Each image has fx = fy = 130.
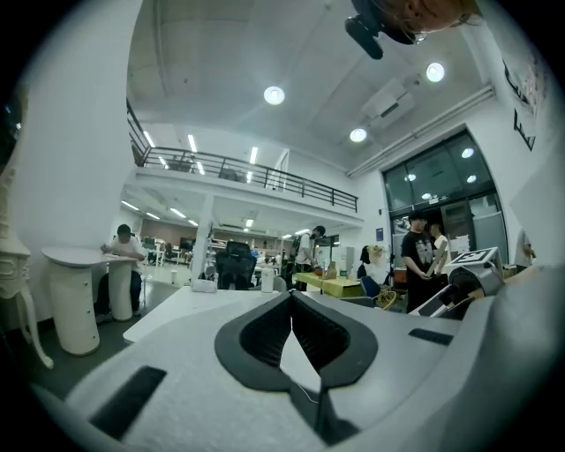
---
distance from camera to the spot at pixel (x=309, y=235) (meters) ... 2.9
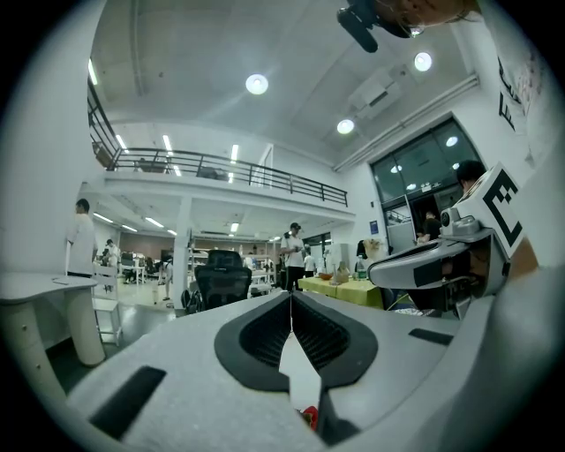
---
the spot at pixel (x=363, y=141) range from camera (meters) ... 4.4
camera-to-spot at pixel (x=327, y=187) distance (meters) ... 4.9
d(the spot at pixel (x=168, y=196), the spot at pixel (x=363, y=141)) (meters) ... 6.7
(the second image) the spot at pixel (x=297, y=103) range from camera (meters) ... 3.3
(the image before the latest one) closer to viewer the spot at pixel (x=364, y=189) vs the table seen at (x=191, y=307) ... table seen at (x=191, y=307)
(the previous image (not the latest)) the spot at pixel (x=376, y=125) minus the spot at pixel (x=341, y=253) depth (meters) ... -2.0
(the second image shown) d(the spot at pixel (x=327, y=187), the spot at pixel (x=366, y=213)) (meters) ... 1.8
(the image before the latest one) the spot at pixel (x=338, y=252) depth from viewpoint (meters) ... 5.5
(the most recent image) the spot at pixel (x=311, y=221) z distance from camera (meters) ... 5.1
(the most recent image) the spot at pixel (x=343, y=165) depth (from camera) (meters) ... 5.3
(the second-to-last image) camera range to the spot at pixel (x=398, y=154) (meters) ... 3.6
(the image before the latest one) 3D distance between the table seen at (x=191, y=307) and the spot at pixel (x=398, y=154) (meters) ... 6.3
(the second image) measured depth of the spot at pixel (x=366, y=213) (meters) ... 4.6
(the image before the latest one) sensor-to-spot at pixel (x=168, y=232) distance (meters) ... 5.6
